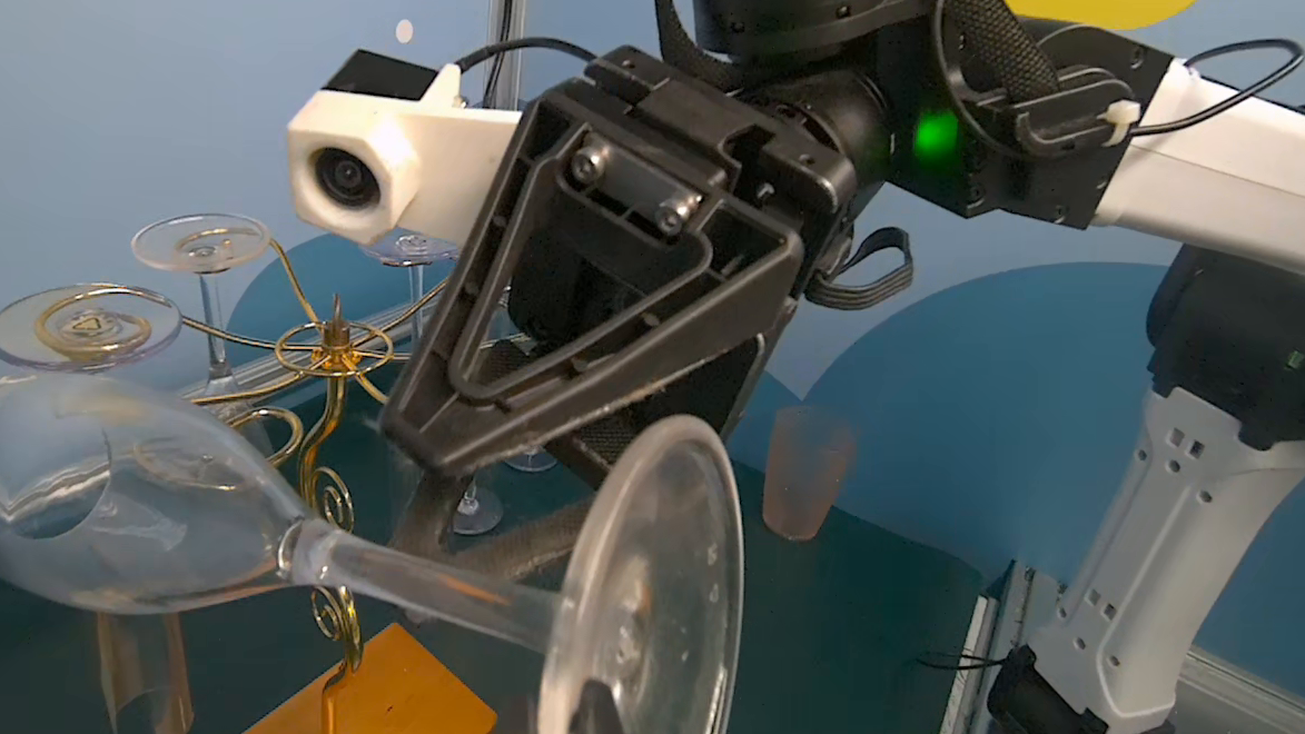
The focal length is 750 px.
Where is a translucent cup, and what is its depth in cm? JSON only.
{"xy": [811, 437], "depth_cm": 73.8}
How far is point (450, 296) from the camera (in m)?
0.161
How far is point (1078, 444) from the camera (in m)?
0.719
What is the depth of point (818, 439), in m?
0.735
